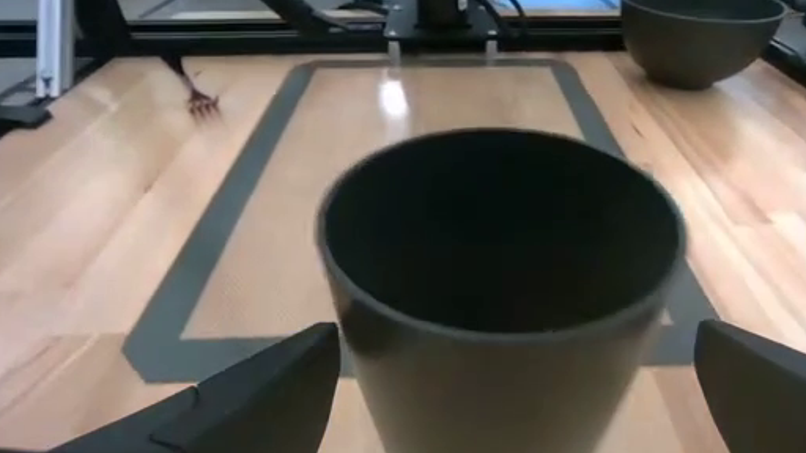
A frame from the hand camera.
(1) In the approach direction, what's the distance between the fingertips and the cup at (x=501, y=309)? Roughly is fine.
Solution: 3 cm forward.
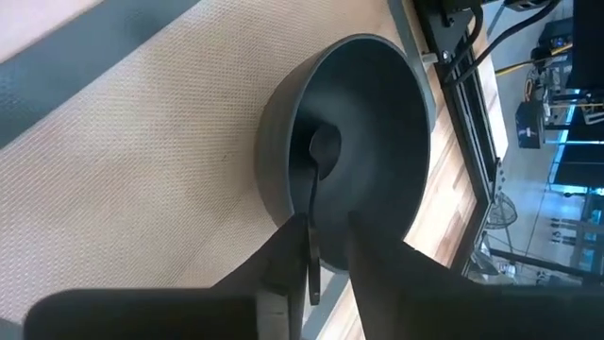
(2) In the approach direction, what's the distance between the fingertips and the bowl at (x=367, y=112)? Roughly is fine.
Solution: 16 cm forward.
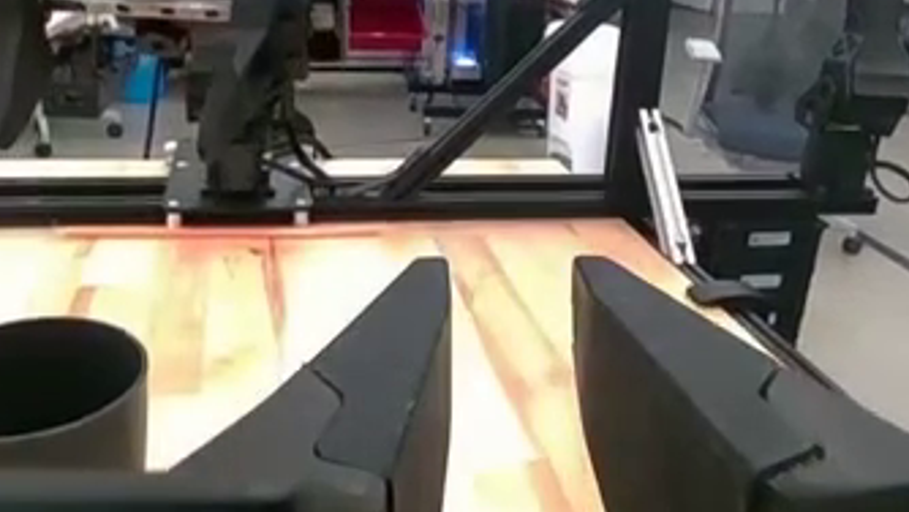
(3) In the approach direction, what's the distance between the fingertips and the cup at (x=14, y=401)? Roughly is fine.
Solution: 17 cm forward.
